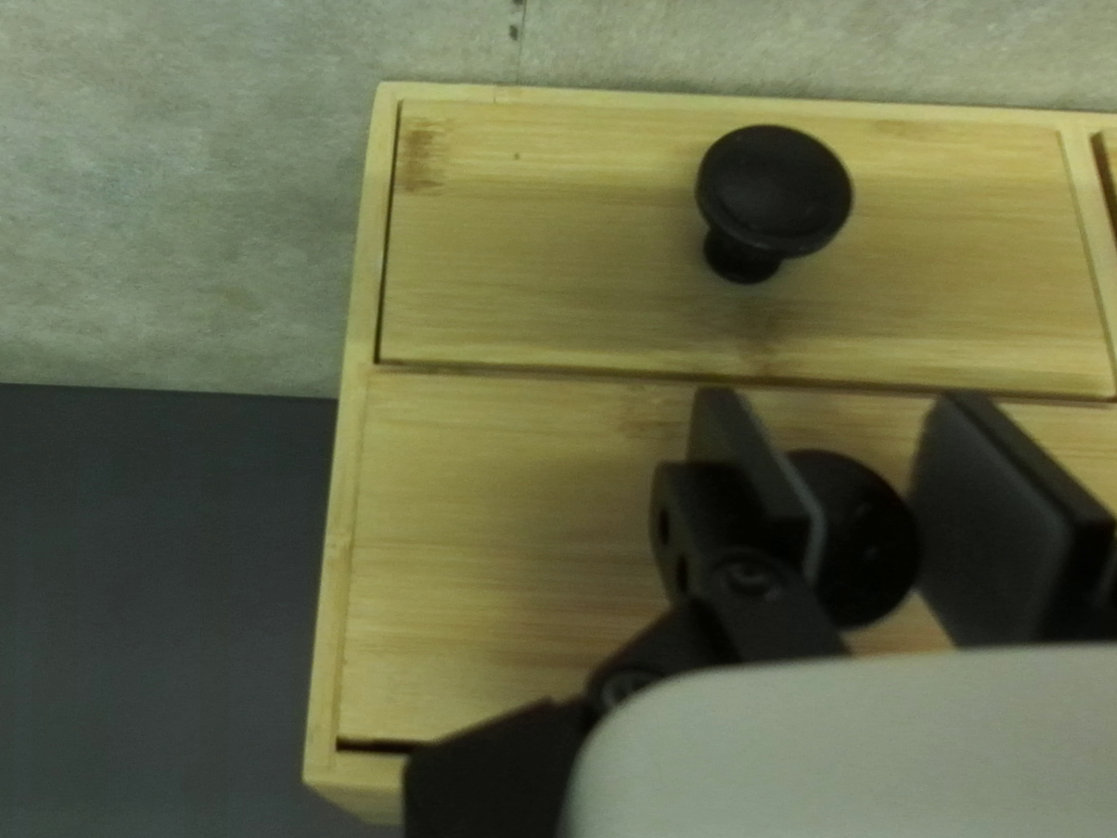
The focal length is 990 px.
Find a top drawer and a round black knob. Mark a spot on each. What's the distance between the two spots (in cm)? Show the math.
Top drawer: pixel (547, 274), depth ≈ 20.8 cm
Round black knob: pixel (770, 190), depth ≈ 19.2 cm
Offset across the image ≈ 4.3 cm
Depth offset = 20.8 - 19.2 = 1.6 cm
Distance = √(offset across the image² + depth offset²) = √(4.3² + 1.6²) = 4.6 cm
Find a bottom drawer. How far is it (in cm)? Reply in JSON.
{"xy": [492, 573], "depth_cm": 18.2}
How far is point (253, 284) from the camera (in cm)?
33.9
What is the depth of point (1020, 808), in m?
0.07
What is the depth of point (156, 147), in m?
0.27
